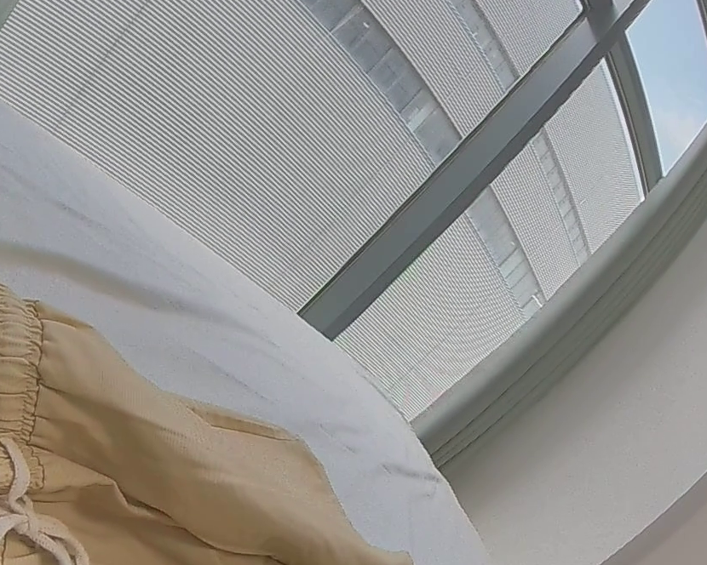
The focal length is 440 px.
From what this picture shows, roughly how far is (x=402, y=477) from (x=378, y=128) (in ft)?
3.391

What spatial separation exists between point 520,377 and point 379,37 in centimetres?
143.5

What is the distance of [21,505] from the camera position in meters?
0.143

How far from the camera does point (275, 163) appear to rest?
1333 mm

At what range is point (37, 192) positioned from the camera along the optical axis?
0.503 meters

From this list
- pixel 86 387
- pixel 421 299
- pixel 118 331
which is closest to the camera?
pixel 86 387

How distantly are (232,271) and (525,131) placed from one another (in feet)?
3.607

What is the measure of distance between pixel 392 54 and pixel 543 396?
5.208ft

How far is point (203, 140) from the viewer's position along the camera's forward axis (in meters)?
1.191

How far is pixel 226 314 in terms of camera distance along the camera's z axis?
75.7 centimetres

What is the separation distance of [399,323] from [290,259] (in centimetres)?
48.3

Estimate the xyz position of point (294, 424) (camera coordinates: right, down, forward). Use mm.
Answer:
(-76, 197, 604)

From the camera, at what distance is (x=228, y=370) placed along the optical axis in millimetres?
557

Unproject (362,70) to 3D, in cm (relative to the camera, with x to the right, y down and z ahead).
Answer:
(5.8, -62.6, 133.3)

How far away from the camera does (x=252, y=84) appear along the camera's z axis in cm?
119.2

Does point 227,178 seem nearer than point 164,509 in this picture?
No

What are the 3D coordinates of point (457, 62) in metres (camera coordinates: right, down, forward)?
(0.372, -0.709, 1.477)

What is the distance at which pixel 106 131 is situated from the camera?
3.411ft

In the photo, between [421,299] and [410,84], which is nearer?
[410,84]

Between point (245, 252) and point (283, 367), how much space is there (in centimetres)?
71.7

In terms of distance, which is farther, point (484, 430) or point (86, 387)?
point (484, 430)

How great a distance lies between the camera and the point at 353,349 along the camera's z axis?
1.656 metres

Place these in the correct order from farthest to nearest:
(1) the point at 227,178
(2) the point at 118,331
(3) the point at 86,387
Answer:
(1) the point at 227,178, (2) the point at 118,331, (3) the point at 86,387
